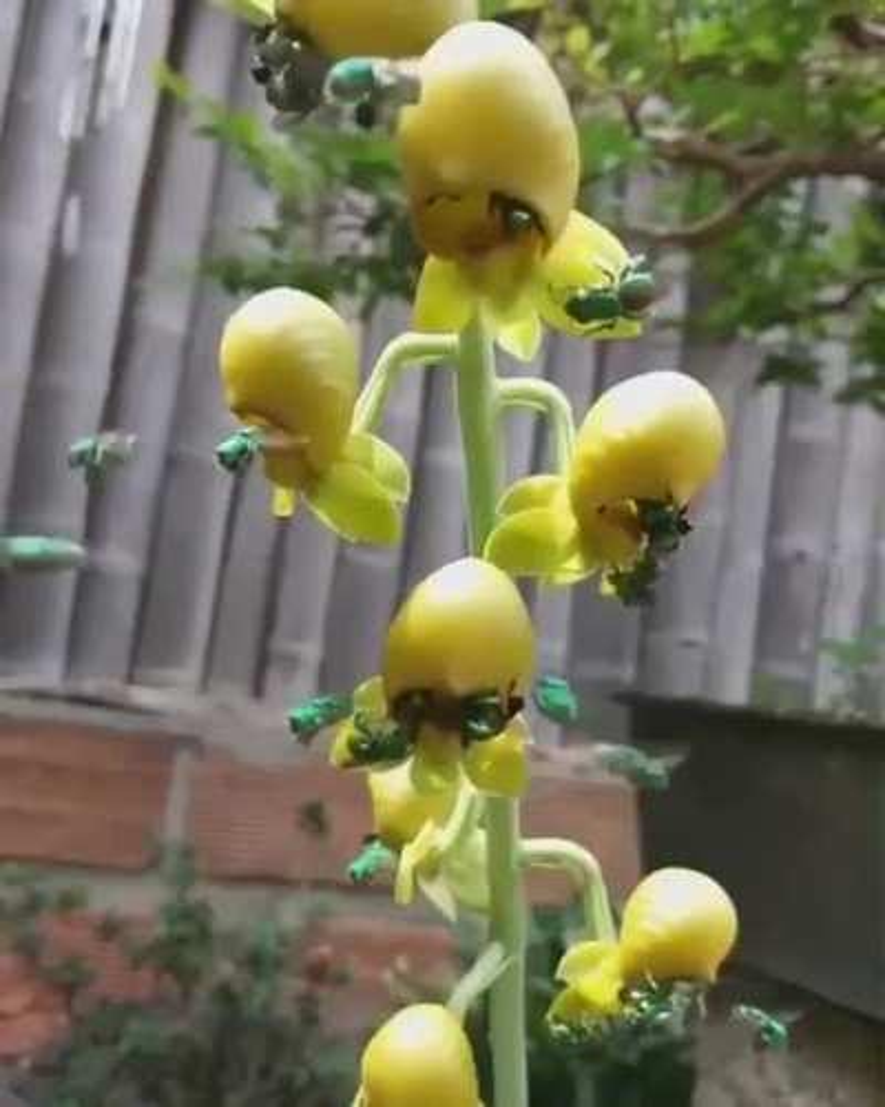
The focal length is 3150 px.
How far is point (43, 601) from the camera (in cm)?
135.6
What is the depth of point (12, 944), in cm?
118.4
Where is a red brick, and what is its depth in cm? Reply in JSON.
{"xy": [293, 853], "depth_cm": 133.8}
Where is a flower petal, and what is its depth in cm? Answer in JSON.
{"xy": [357, 505], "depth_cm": 59.3}
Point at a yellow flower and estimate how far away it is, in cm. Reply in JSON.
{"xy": [310, 415], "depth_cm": 57.6}
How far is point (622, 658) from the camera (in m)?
1.59
